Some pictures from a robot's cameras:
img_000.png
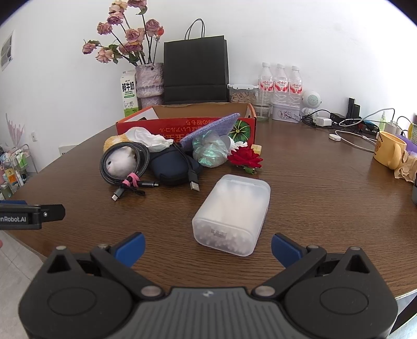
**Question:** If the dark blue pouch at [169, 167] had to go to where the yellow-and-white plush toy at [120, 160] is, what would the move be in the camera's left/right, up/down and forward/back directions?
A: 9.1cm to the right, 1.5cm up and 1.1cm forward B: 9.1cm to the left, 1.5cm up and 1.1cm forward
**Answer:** B

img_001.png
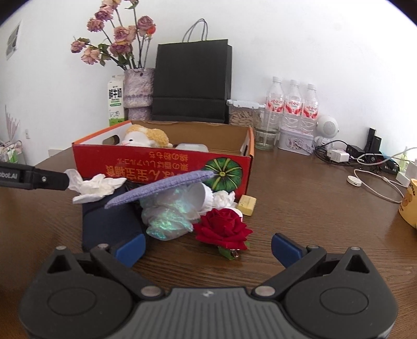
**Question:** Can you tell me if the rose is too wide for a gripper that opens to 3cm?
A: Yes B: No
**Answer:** A

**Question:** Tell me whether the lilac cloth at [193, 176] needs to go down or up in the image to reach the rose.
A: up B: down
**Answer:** B

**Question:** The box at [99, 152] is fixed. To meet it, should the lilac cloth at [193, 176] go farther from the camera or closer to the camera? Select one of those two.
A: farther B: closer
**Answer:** A

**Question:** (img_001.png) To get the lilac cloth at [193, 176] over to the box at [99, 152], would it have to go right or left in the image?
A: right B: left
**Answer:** B

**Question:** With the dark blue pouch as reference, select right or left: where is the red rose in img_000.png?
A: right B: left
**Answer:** A

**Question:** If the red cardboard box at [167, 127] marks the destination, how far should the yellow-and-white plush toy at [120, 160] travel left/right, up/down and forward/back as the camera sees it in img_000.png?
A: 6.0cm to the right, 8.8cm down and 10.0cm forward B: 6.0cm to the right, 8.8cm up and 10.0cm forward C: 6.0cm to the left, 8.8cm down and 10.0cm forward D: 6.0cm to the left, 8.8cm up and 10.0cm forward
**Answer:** B

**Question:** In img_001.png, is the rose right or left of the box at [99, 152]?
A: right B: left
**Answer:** A

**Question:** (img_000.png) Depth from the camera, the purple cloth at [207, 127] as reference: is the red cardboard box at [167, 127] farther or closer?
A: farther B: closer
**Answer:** A

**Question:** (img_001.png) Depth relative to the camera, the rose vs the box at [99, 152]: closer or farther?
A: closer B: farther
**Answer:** A

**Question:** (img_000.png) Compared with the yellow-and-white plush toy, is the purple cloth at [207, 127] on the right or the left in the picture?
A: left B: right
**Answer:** B

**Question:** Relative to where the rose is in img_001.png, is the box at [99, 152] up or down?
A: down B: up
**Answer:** B

